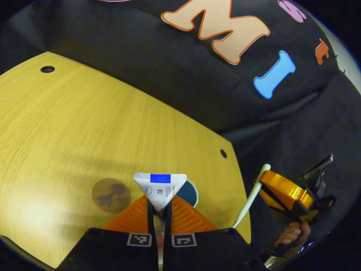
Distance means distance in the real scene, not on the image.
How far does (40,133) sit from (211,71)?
0.582 metres

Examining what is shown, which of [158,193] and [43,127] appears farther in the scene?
[43,127]

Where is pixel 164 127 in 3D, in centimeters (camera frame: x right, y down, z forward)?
(-5.9, -3.6, 52.1)

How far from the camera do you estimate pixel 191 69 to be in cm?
48.3

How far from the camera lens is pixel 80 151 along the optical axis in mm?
258

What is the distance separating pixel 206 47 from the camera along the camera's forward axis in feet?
1.328

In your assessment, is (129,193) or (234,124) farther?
(234,124)

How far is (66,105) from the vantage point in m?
0.286

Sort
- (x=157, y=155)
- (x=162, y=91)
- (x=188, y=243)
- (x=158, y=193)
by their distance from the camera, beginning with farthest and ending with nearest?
(x=162, y=91) → (x=157, y=155) → (x=158, y=193) → (x=188, y=243)

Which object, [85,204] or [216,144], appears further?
[216,144]

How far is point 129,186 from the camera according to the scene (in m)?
0.294

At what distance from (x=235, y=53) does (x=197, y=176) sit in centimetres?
52.6

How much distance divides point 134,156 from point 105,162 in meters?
0.085

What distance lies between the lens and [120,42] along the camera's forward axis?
36.3 cm

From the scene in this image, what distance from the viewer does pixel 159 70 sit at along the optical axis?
0.479m

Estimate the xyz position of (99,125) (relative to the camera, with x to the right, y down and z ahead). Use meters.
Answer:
(-0.214, -0.032, 0.336)

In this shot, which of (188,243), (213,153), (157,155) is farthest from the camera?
(213,153)

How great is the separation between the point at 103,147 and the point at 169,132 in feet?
0.862

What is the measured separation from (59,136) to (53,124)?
44 millimetres

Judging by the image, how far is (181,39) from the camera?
15.05 inches

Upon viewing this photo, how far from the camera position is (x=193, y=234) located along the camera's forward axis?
67mm

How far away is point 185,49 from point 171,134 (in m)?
0.357

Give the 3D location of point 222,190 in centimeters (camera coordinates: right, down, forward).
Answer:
(17.0, 24.3, 50.6)
